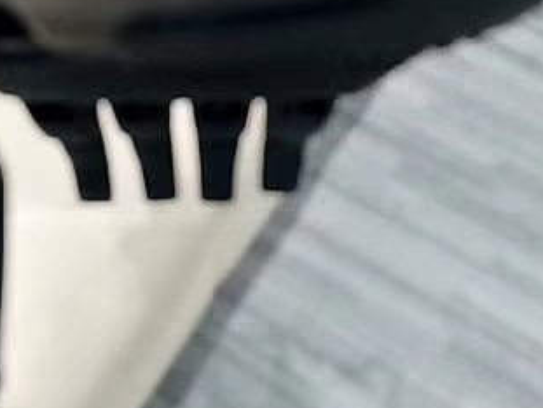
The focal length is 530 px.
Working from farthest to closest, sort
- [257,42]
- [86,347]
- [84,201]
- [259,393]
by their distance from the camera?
[259,393], [86,347], [84,201], [257,42]

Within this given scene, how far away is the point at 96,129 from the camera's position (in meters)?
0.111

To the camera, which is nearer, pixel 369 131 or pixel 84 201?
pixel 84 201

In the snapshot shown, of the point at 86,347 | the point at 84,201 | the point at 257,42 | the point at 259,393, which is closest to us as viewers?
the point at 257,42

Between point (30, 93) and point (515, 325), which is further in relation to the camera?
point (515, 325)

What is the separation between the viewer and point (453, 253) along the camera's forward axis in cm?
66.2

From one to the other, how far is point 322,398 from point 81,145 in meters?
0.546

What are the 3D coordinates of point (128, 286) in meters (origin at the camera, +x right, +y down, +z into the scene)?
(-0.080, 0.046, 0.287)

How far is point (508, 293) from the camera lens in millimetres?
647

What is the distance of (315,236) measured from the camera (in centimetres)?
66.3

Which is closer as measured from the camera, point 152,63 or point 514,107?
point 152,63

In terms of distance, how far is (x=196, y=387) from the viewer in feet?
1.964

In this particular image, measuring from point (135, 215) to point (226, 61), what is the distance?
237 mm

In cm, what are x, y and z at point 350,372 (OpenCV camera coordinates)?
(8.7, 19.0, 61.1)

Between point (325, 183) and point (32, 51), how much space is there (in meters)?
0.631

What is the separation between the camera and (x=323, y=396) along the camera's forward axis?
60.1cm

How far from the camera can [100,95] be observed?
7.8 cm

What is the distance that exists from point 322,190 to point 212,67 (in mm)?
620

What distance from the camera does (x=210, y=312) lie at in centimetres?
62.7

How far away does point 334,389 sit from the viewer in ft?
1.980

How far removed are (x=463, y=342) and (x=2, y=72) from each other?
636mm

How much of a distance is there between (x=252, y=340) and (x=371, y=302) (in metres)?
0.147

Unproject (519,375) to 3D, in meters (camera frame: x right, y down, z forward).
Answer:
(0.269, 0.189, 0.616)
